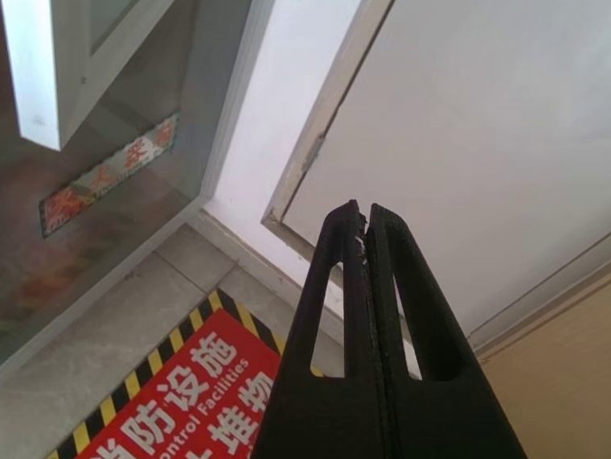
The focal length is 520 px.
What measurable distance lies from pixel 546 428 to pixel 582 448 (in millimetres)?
66

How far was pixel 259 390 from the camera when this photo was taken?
3.969 feet

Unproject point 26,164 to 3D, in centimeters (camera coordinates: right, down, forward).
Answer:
(-33.1, -7.6, 62.2)

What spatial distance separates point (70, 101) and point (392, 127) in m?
0.718

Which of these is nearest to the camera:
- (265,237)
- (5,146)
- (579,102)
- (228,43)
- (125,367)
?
(5,146)

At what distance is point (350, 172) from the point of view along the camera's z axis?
103.9 centimetres

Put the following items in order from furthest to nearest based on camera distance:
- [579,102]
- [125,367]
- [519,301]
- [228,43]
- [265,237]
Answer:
[265,237] → [125,367] → [519,301] → [228,43] → [579,102]

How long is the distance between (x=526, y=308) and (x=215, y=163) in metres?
0.698

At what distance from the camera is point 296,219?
1208 millimetres

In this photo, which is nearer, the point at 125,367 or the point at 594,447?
the point at 594,447

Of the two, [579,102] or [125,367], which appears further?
[125,367]

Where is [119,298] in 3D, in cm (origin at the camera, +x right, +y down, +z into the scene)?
(-43.3, 16.1, 121.6)

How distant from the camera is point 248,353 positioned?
125.2 centimetres

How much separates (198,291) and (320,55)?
67.3cm

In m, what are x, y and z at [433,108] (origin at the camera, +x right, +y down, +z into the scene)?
(0.211, -0.199, 0.860)

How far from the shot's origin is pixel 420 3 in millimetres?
773

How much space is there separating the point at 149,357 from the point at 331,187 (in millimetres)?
557

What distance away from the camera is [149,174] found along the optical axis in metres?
0.914

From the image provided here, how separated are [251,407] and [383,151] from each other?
0.646 m

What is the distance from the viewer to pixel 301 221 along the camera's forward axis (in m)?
1.206

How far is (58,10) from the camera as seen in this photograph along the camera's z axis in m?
0.226

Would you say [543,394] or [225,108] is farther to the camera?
[225,108]

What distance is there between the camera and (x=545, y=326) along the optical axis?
808 mm
